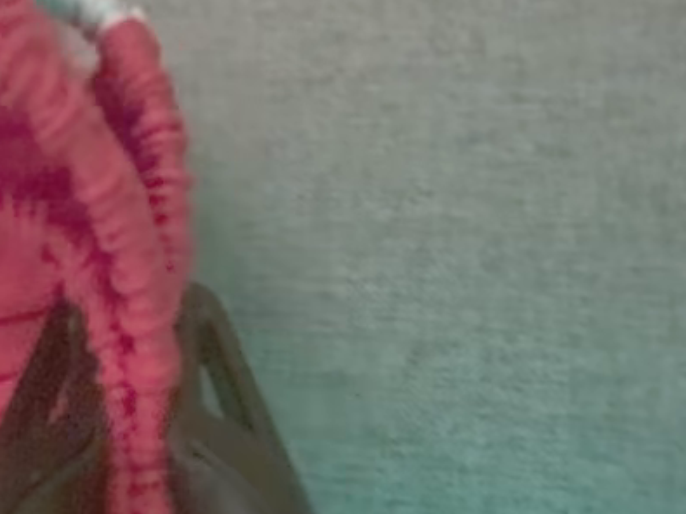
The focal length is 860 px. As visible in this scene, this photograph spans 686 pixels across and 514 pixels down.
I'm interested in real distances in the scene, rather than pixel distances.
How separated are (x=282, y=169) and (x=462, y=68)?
34mm

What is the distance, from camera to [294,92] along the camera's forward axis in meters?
0.151

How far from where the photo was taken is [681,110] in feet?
0.476

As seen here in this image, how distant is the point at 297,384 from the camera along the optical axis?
137mm

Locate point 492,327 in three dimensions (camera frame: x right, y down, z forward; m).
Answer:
(0.021, 0.010, 0.138)

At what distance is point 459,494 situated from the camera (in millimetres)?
132

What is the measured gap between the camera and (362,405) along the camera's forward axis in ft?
0.444

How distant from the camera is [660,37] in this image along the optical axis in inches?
5.87

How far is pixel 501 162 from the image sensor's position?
14.5 cm

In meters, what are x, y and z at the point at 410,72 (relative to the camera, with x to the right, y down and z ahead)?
(0.011, -0.031, 0.150)

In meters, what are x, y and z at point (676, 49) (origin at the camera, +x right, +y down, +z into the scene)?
(0.050, -0.032, 0.148)

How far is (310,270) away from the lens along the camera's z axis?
0.142 m

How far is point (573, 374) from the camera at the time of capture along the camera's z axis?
13.5cm
